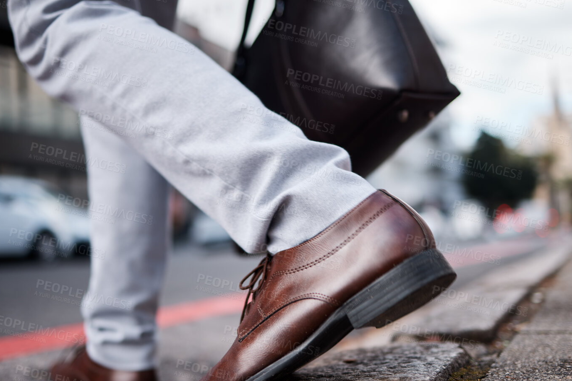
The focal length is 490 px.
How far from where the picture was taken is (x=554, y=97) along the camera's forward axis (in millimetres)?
32963

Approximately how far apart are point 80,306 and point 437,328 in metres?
2.40

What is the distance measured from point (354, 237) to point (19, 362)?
1.27 m

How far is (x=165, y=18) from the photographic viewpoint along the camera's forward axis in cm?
127

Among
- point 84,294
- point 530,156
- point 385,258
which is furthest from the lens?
point 530,156

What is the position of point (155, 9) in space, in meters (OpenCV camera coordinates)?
(-0.33, -0.45, 1.23)

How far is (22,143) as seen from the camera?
1487 centimetres

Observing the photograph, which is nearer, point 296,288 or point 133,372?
point 296,288

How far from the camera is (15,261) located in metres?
7.76

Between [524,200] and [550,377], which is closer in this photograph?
[550,377]

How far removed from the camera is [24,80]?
15.0m

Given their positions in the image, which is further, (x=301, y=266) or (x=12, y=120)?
(x=12, y=120)

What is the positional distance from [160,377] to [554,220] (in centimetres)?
4064

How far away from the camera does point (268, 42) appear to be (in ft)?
3.51

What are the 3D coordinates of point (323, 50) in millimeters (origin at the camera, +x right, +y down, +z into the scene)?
(72, -273, 981)

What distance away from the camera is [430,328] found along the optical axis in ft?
4.65

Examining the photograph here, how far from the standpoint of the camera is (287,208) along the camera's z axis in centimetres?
76

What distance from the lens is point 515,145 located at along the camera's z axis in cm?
4127

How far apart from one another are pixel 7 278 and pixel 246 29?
14.7ft

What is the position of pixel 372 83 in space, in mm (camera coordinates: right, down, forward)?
(152, -190, 889)

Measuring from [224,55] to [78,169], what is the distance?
8.10m

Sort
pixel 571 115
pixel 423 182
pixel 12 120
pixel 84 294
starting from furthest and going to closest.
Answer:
pixel 423 182 → pixel 571 115 → pixel 12 120 → pixel 84 294

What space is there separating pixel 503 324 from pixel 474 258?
23.8 feet
